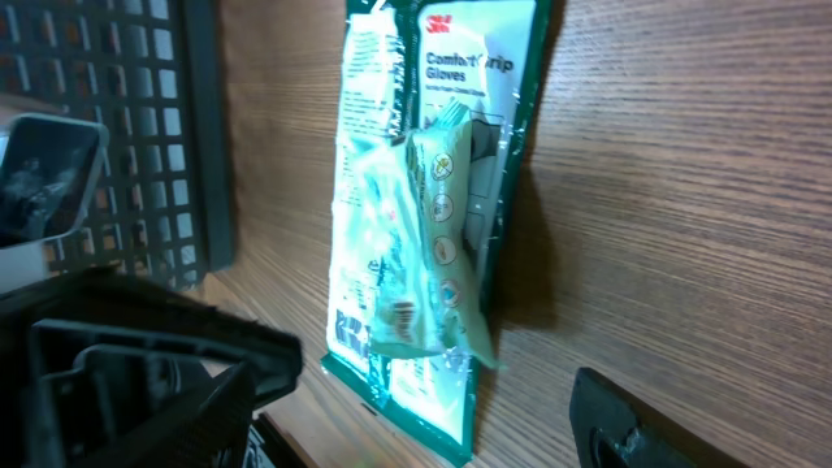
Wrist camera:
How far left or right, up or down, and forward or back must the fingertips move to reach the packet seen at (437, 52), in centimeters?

1.2 centimeters to the right, 6.6 centimeters up and 15.1 centimeters forward in the hand's frame.

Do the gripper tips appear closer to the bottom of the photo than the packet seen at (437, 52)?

Yes.

